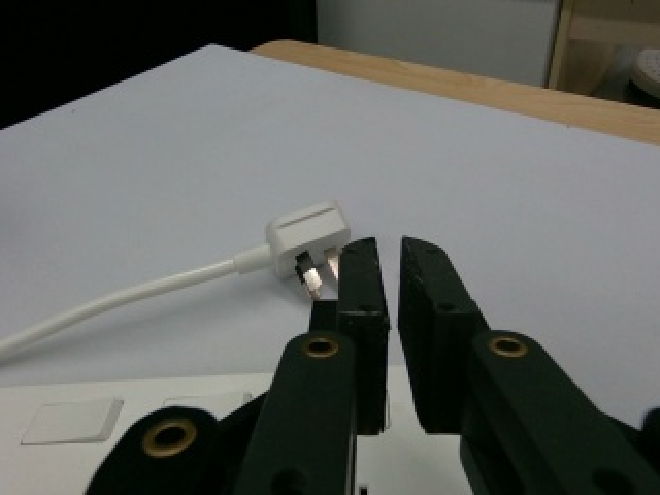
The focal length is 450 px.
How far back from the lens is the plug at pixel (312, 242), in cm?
19.4 cm
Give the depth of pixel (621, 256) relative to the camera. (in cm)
20.0 cm
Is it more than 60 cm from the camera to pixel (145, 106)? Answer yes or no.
No
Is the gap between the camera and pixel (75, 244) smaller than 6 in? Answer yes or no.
No
